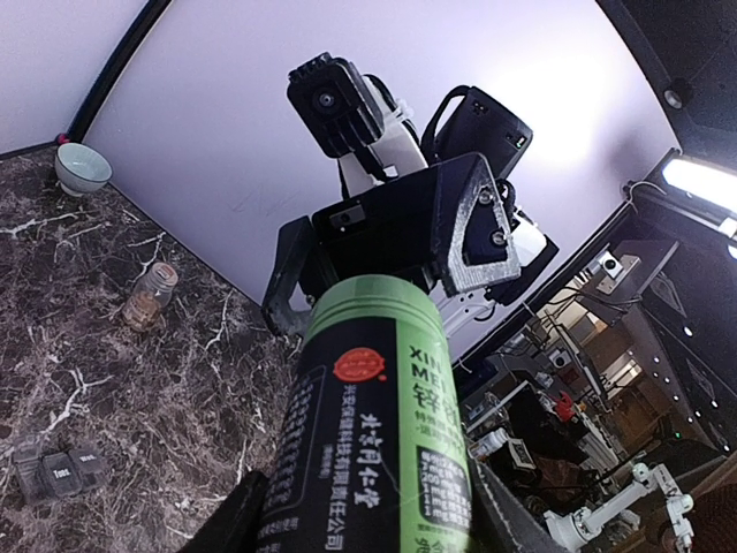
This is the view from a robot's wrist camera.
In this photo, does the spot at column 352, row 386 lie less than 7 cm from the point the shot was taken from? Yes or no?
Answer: No
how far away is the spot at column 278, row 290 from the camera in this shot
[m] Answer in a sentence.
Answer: Along the camera's viewing axis, the spot at column 278, row 290 is 0.178 m out.
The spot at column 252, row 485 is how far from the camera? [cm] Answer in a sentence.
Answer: In camera coordinates, the spot at column 252, row 485 has a depth of 8.1 cm.
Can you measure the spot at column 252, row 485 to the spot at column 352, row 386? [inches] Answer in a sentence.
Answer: The distance of the spot at column 252, row 485 from the spot at column 352, row 386 is about 1.3 in.
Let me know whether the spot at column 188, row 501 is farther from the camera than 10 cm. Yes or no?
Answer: Yes
